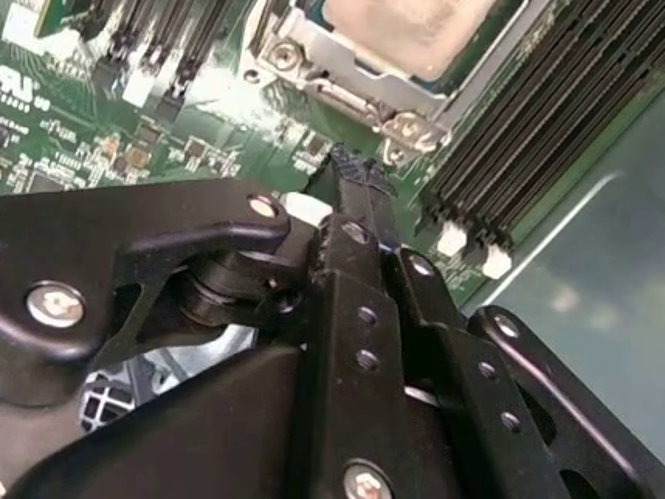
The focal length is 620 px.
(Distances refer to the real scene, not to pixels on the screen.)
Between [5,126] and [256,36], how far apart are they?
9.0cm

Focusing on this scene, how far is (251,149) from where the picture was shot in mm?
208

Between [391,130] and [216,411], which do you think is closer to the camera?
[216,411]

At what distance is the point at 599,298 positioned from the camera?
0.196m

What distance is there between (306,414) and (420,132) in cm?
14.6

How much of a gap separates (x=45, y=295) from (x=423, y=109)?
5.93 inches

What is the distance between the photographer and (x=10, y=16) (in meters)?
0.178

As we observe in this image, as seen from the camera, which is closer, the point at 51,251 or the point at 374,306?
the point at 51,251

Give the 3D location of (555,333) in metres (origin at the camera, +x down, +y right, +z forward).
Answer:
(0.028, 0.073, 0.206)

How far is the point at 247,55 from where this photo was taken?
18.8 centimetres

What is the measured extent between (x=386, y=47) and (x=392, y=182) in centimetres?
5.2

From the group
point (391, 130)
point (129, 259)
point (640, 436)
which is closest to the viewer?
point (129, 259)

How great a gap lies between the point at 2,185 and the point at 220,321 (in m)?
0.145

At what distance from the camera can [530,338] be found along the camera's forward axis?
121 millimetres

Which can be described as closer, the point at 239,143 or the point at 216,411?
the point at 216,411

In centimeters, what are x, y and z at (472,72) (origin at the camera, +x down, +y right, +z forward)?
(-5.5, 4.3, 19.0)

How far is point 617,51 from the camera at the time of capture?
19.1 centimetres

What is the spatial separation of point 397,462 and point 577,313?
0.492 feet

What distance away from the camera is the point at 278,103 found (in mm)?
199

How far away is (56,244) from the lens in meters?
0.077

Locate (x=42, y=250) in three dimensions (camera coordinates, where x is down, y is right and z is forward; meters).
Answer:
(0.000, -0.036, 0.074)

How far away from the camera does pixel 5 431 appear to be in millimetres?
64

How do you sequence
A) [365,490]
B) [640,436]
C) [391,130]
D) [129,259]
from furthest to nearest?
[391,130] → [640,436] → [129,259] → [365,490]
